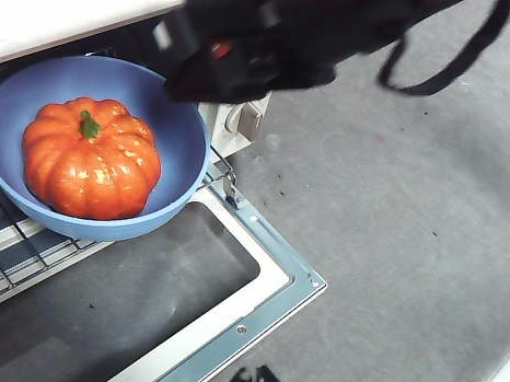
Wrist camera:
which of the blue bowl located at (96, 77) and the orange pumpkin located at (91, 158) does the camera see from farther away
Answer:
I'd go with the blue bowl.
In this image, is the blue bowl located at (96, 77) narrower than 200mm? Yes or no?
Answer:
Yes.
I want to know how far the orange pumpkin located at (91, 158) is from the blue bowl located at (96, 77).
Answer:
It's about 3.3in.
